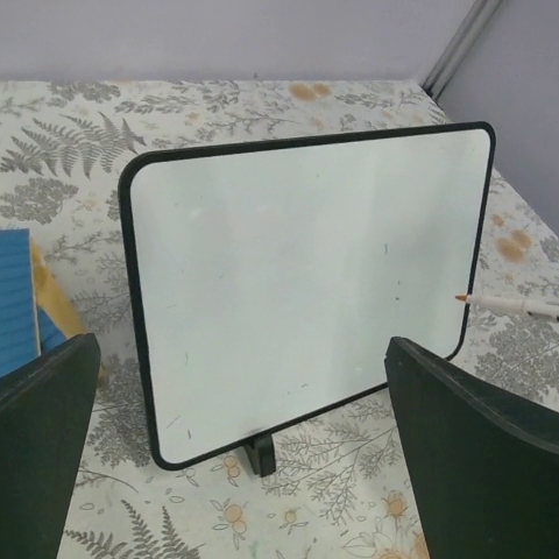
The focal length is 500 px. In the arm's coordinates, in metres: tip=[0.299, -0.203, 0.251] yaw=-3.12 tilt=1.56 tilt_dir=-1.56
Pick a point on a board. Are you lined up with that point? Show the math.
Board: pixel (304, 280)
Going straight down, the gripper lands at: (145, 537)
Error right in the picture ~ 0.074 m
Error up in the picture ~ 0.138 m
Picture right, in the arm's axes = (cos(yaw), sin(yaw)) = (cos(-3.12), sin(-3.12)) = (-1.000, -0.022)
Picture up, in the arm's axes = (-sin(yaw), cos(yaw)) = (0.022, -1.000)
Move = error right * picture right + error up * picture up = 0.074 * (-1.000, -0.022) + 0.138 * (0.022, -1.000) = (-0.071, -0.140) m
Goal = tip + move = (0.299, -0.203) + (-0.071, -0.140) = (0.228, -0.343) m
Distance to move = sqrt((-0.071)**2 + (-0.140)**2) = 0.157 m
Lined up (within 0.02 m)? 0.157 >= 0.02, so no
